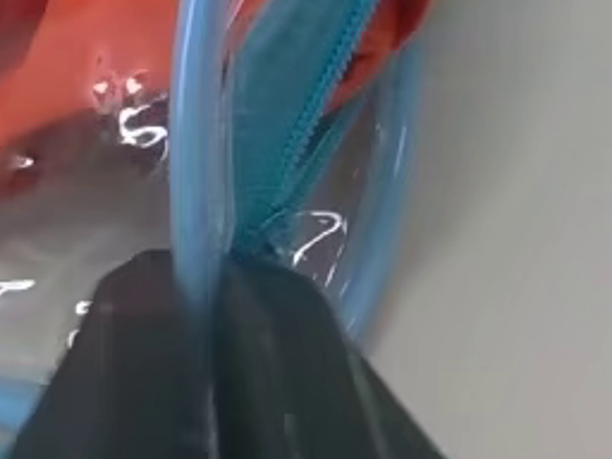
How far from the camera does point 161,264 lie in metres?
0.084

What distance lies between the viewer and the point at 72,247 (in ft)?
0.451

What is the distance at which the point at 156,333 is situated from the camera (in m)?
0.073

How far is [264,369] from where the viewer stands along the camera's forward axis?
7.1 cm

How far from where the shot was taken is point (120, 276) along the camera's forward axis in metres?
0.080

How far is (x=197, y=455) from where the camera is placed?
0.211 ft

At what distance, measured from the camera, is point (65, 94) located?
0.406 ft

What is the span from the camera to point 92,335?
7.2cm

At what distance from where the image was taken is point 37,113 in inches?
4.92
